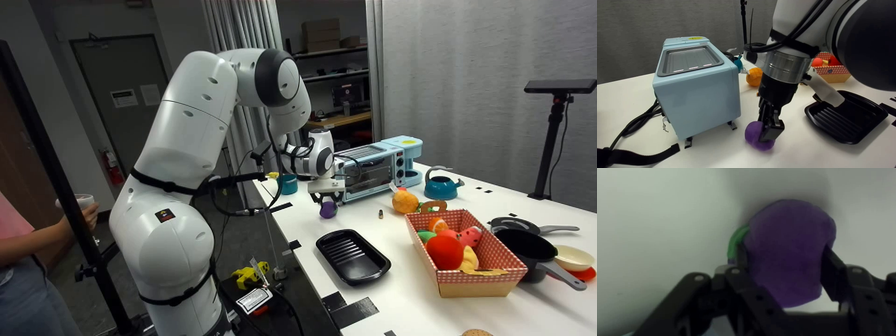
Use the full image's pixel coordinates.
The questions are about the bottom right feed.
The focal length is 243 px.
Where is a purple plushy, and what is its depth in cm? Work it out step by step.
Location: (791, 246)
Endpoints: (751, 216), (820, 274)
Size in the image = √((820 - 751)² + (274 - 216)²) = 90 px
Real size ≈ 6.0 cm
Depth = focal length · real size / size in the image = 243 · 6.0 / 90 = 16.2 cm
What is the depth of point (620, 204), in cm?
18.3
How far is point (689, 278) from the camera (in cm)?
11.7
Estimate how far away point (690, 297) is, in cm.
10.3
